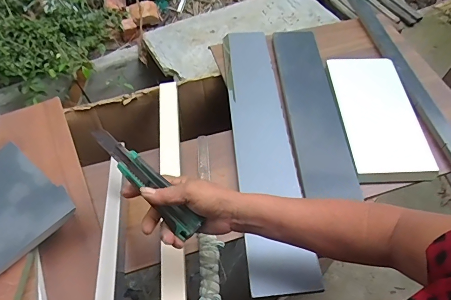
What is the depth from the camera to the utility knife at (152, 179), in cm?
41.8
